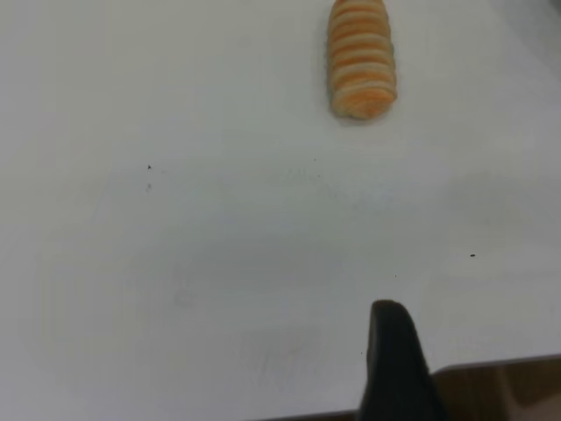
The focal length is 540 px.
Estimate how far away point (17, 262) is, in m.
0.456
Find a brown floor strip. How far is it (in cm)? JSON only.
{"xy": [500, 390], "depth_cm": 41.2}
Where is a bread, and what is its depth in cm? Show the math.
Pixel: (360, 58)
Endpoints: (327, 60), (394, 60)
Span in pixels = 394 - 327 = 67 px
Physical span ≈ 6.5 cm
Depth = focal length * physical span / span in pixels = 540 * 6.5 / 67 = 52.4 cm
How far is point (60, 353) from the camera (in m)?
0.422
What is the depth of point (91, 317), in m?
0.435
